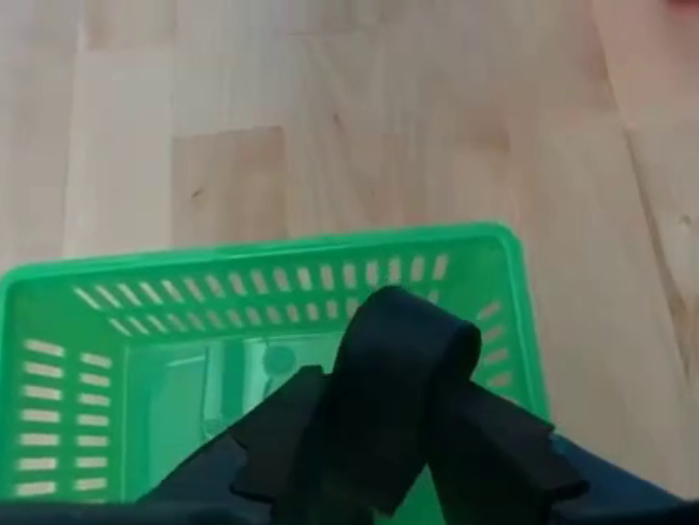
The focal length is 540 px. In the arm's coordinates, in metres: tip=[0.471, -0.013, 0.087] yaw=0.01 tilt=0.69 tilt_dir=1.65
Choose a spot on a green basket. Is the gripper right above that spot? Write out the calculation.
Green basket: at (145, 342)
Spot straight below the gripper: (375, 399)
Offset right in the image ≈ -0.083 m
Offset up in the image ≈ 0.036 m
Image right, in the arm's axes = (cos(yaw), sin(yaw)) = (cos(0.01), sin(0.01)) = (1.000, 0.010)
Image up, in the arm's axes = (-sin(yaw), cos(yaw)) = (-0.010, 1.000)
Move = offset right × image right + offset up × image up = -0.083 × (1.000, 0.010) + 0.036 × (-0.010, 1.000) = (-0.083, 0.035) m
Target = tip + move = (0.471, -0.013) + (-0.083, 0.035) = (0.388, 0.022) m
Length of the move = √((-0.083)² + 0.035²) = 0.090 m
Lined up (within 0.02 m)? 0.090 ≥ 0.02, so no
